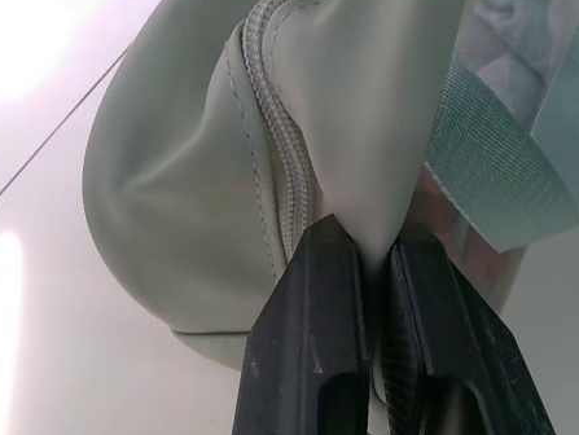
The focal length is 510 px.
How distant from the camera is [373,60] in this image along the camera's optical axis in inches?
3.23

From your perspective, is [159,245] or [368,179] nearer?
[368,179]

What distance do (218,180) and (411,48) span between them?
0.147 ft

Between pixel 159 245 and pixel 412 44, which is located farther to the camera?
pixel 159 245

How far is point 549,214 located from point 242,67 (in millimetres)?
80

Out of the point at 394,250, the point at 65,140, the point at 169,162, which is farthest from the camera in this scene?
the point at 65,140

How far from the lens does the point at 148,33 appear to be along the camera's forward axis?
12.9 cm

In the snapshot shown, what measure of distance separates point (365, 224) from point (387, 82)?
2.3 centimetres

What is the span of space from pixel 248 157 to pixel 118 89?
45 millimetres

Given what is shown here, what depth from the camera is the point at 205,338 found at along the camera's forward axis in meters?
0.139

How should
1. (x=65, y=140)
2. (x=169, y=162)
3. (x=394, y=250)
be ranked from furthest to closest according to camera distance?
(x=65, y=140), (x=169, y=162), (x=394, y=250)

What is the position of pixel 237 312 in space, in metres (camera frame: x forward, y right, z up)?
(0.128, -0.013, -0.023)

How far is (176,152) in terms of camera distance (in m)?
0.106

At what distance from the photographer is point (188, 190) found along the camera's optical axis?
0.104m

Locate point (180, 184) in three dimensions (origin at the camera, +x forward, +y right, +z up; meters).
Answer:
(0.104, -0.022, 0.007)

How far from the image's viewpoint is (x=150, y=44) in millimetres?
125

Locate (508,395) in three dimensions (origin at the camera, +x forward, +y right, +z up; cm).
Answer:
(6.0, 2.6, -2.1)

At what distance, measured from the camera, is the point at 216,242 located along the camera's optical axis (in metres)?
0.111

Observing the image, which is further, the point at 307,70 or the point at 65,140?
the point at 65,140

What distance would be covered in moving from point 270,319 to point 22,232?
0.276 m

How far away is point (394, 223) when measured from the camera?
8.0cm

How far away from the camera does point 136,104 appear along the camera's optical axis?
115mm

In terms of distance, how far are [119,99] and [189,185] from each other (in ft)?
0.108
